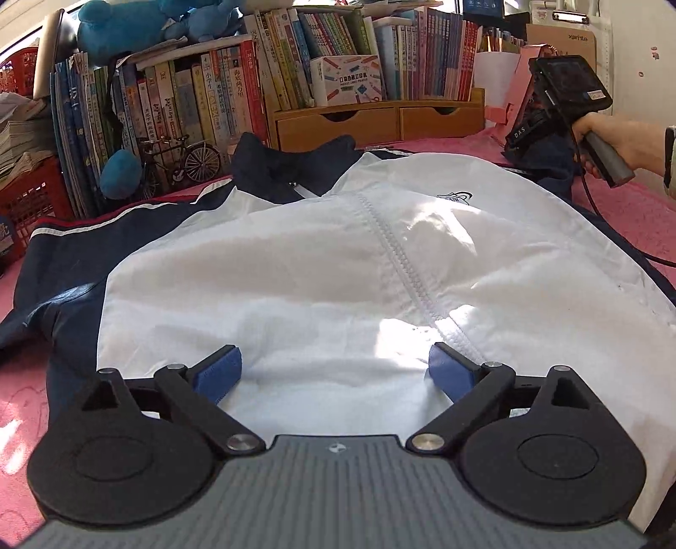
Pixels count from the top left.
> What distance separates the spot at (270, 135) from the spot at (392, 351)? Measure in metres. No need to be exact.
0.46 metres.
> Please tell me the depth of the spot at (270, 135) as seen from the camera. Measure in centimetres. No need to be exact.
49 centimetres.
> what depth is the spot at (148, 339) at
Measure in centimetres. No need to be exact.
15 centimetres.
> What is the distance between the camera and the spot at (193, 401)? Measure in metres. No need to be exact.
0.08 metres.
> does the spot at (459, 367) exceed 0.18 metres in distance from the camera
No.
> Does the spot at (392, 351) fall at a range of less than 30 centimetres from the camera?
Yes.
